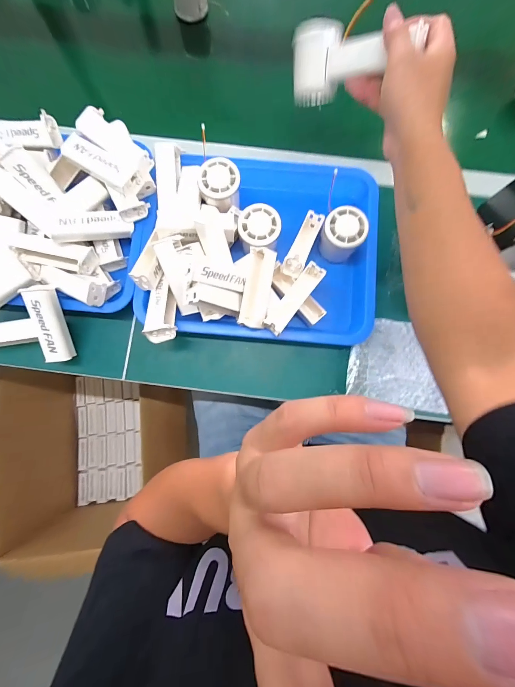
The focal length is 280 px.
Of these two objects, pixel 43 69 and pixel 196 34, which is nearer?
pixel 196 34

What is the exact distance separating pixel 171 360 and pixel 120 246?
0.611 ft

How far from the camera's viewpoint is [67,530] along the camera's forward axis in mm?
861

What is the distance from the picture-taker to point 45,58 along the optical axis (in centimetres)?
73.2

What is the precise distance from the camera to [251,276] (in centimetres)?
37.4

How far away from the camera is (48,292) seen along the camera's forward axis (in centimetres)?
36.5

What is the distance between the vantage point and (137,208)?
387 millimetres

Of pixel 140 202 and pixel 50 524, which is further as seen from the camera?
pixel 50 524

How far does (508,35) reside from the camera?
102.6cm

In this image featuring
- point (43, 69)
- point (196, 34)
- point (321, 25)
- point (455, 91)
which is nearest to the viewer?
point (321, 25)

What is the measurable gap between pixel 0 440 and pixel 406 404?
905 mm

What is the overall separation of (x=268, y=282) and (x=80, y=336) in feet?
0.928

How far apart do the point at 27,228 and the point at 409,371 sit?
1.912ft

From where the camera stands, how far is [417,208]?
277 mm

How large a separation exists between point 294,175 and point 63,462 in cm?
102.4

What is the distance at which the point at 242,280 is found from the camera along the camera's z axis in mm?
374

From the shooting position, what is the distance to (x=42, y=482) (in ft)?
2.653

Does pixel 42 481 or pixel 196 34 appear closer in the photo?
pixel 196 34

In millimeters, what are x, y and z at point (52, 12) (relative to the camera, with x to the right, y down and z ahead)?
(-469, -758, 649)

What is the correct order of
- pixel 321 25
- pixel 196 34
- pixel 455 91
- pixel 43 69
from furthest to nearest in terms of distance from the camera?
pixel 455 91, pixel 43 69, pixel 196 34, pixel 321 25

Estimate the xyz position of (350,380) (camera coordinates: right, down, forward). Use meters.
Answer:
(0.134, 0.054, 0.410)

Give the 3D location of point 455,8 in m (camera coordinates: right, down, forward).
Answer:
(0.714, -1.209, 1.020)

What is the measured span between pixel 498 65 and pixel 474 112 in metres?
0.160
